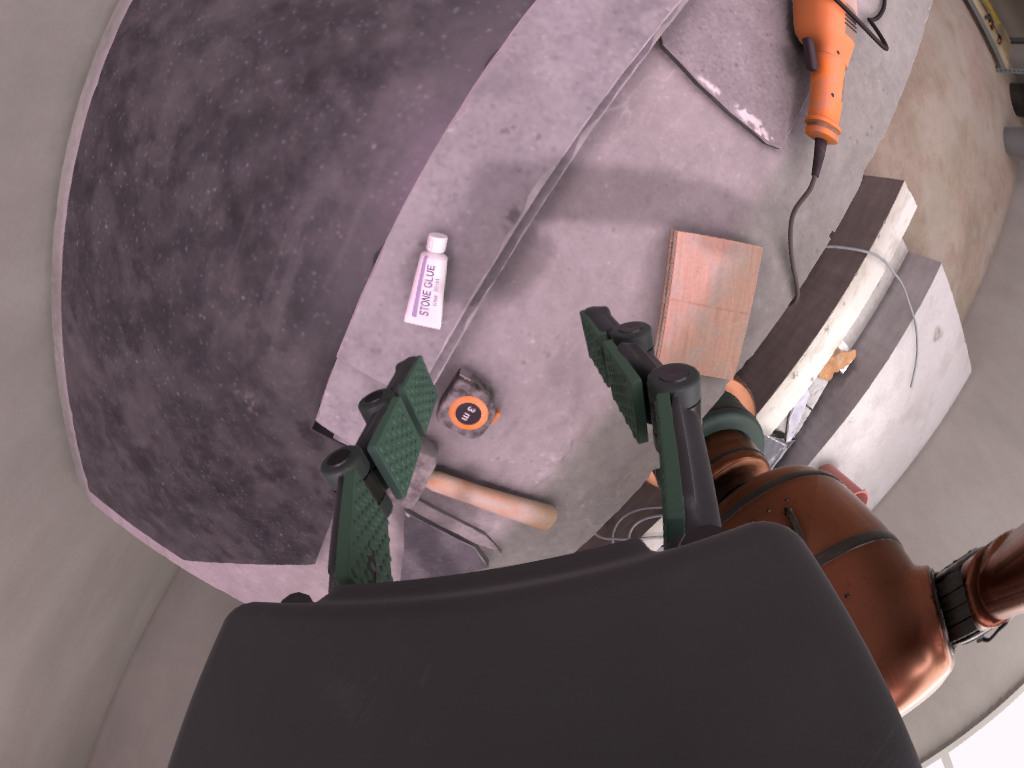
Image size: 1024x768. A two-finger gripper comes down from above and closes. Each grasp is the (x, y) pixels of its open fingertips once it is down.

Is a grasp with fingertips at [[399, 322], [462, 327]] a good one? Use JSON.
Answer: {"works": false, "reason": "slips"}

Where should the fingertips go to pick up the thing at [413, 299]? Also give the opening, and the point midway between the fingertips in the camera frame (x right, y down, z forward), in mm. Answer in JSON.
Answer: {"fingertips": [[404, 275], [457, 280]], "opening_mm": 51, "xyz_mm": [-76, -99, 356]}

